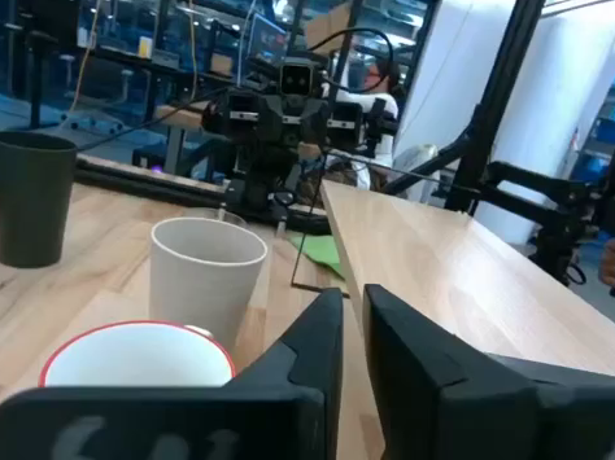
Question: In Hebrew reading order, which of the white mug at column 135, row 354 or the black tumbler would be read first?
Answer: the white mug

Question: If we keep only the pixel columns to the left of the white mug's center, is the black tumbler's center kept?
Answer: yes

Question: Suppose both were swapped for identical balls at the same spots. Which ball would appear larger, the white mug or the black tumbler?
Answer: the white mug

